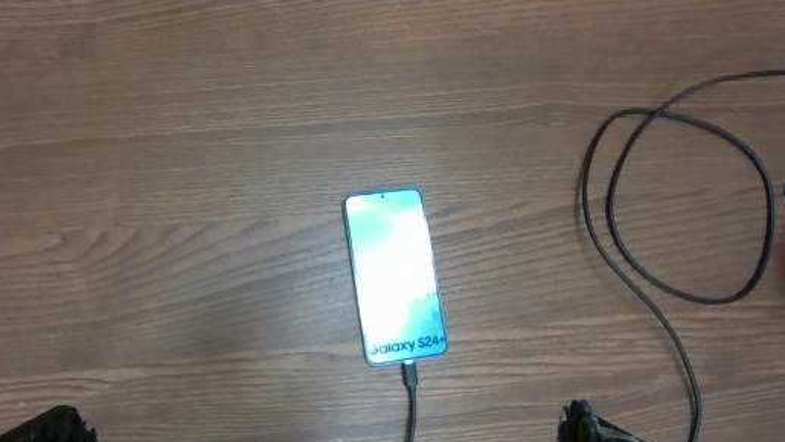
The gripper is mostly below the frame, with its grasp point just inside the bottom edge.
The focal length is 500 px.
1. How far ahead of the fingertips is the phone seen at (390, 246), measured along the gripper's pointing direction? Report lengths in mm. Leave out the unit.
349
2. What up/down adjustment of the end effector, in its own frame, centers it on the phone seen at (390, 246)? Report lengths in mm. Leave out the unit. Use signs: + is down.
119
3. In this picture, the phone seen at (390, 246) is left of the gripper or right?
right
